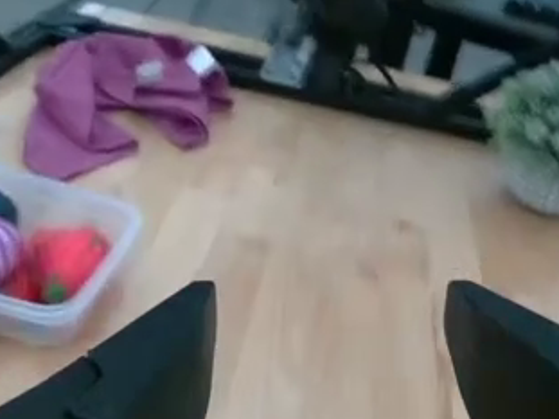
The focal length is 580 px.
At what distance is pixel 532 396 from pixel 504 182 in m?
0.617

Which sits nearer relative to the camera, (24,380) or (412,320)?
(24,380)

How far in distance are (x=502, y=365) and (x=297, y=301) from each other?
37.1 centimetres

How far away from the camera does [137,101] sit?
0.627m

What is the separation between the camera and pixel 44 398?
6.3 cm

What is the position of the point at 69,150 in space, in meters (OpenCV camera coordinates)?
(-0.202, -0.057, 0.559)

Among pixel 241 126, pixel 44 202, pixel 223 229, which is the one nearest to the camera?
pixel 44 202

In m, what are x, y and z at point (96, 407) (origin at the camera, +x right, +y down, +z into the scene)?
(-0.019, 0.021, 0.061)

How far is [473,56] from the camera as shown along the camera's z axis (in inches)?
40.54

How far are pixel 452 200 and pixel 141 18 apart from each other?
0.550 meters

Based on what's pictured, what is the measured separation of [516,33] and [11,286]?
2.898 ft

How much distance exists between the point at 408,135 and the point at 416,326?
321 mm

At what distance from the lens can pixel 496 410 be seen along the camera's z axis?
8.7 cm

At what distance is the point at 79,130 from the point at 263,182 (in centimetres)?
18.6

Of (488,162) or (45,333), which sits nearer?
(45,333)

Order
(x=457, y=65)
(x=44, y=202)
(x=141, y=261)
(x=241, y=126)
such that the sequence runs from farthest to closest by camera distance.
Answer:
1. (x=457, y=65)
2. (x=241, y=126)
3. (x=141, y=261)
4. (x=44, y=202)

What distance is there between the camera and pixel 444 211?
0.587 meters

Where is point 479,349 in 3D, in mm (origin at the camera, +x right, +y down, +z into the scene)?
(32, 22, 92)

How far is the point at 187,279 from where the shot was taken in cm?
45.4

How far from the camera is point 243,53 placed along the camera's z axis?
2.587 ft

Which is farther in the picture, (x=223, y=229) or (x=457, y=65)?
(x=457, y=65)

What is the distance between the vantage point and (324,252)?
19.93 inches

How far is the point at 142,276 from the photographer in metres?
0.448
